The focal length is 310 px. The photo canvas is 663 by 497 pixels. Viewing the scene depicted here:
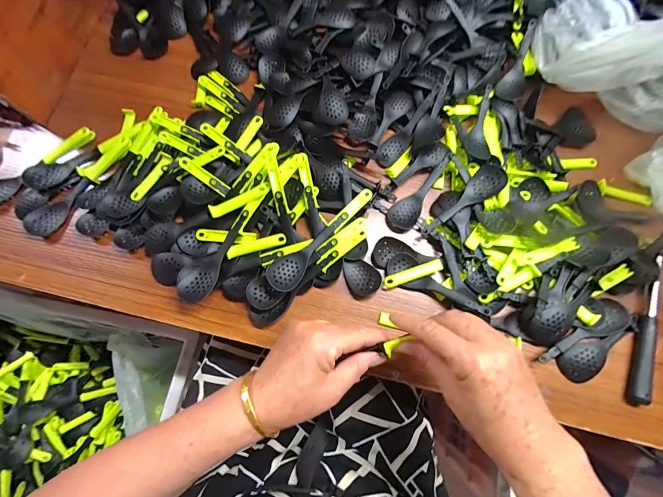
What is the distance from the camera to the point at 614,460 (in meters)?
0.620

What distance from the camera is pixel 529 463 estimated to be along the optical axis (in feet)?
0.764

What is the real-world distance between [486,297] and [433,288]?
0.227ft

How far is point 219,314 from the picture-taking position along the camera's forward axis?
1.304 feet

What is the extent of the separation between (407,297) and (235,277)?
22.3 cm

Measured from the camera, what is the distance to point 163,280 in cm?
40.6

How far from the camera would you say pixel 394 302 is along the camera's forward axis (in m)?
0.405

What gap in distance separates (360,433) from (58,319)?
0.650m

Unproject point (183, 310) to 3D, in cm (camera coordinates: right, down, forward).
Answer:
(-19.1, 8.0, 40.5)

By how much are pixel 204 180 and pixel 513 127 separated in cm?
43.5

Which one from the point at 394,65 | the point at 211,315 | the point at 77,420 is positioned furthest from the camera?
the point at 77,420

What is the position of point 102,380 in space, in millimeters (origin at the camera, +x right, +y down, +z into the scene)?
(-511, 295, 702)

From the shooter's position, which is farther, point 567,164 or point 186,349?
point 186,349

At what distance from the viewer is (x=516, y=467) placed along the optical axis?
23.8cm

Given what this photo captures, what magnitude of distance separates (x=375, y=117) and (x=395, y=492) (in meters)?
0.502

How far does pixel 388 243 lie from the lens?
41.7 centimetres

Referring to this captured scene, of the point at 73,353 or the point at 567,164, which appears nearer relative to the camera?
the point at 567,164

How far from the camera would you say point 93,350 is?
73.2cm

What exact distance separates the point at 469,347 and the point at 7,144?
0.687 metres

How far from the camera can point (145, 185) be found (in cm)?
42.9

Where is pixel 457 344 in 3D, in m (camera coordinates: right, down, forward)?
(0.104, 0.079, 0.259)

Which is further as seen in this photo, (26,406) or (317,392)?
(26,406)

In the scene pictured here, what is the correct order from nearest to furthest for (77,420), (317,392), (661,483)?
(317,392) → (77,420) → (661,483)
